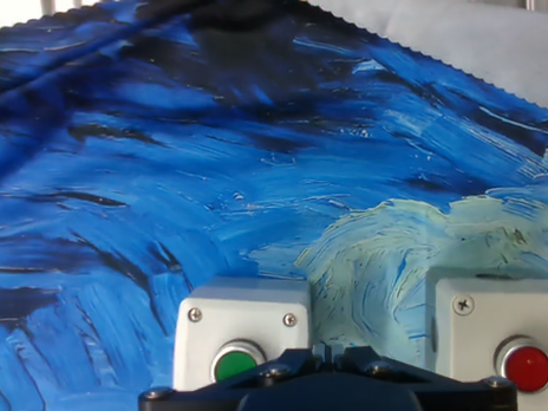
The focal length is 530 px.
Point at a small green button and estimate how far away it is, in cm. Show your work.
Location: (235, 361)
Opposite edges: (214, 371), (250, 356)
Size in pixels = sqrt((250 - 214)^2 + (371 - 356)^2) = 39 px
Actual size: about 2.1 cm
Distance from the camera = focal length * actual size / size in pixels = 530 * 2.1 / 39 = 28.5 cm
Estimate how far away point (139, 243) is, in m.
0.366
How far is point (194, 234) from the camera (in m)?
0.365
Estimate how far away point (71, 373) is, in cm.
37.0
